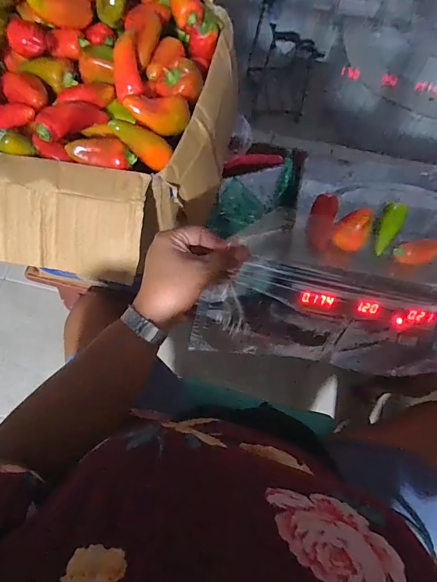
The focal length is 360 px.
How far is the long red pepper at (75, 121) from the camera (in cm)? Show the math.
Edges: (35, 134), (99, 107)
True size ~ 7.7 cm
Size in pixels = sqrt((99 - 35)**2 + (134 - 107)**2) = 69 px
Distance = focal length * true size / size in pixels = 360 * 7.7 / 69 = 40.2 cm
